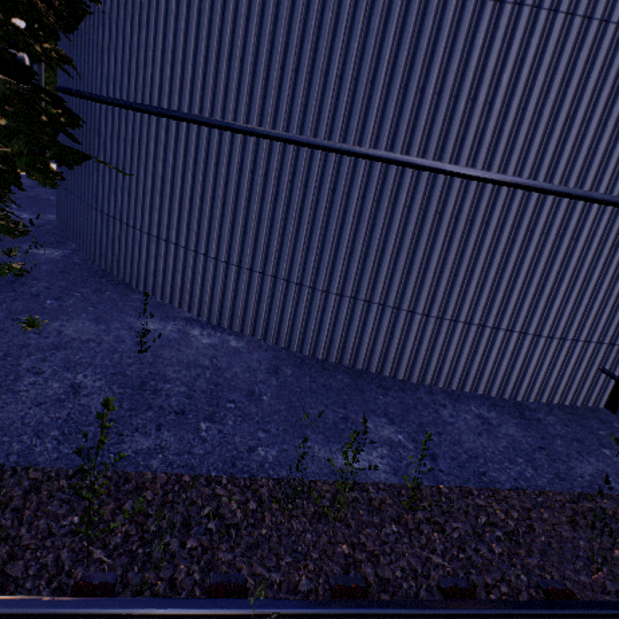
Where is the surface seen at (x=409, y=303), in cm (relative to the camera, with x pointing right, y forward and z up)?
(127, 554, 11)

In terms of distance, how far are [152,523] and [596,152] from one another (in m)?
5.66

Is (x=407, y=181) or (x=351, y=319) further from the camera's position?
(x=351, y=319)

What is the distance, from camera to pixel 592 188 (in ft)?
16.1

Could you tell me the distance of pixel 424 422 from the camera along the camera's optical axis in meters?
5.18

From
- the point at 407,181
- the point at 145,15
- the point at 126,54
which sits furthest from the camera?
the point at 126,54

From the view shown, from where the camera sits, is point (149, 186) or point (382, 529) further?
point (149, 186)

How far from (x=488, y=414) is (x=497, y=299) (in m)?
1.44

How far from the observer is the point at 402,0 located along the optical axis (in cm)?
427

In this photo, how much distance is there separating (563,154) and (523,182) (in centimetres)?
52

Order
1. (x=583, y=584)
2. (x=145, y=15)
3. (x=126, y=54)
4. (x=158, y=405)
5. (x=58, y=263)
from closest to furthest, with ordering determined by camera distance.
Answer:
(x=583, y=584), (x=158, y=405), (x=145, y=15), (x=126, y=54), (x=58, y=263)

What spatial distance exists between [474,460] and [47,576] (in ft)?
12.7

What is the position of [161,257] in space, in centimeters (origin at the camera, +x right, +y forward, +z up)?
(-227, 646, 81)

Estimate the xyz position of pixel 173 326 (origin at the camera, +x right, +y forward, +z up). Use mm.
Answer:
(-1921, 6044, -207)

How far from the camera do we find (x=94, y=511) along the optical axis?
3.21 metres

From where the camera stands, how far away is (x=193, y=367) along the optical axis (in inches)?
206

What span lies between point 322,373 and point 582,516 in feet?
9.68

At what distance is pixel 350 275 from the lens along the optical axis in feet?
18.1

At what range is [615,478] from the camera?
4958mm

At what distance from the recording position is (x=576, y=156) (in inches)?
187

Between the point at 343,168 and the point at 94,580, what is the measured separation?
14.4 ft

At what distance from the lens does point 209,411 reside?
15.1 ft
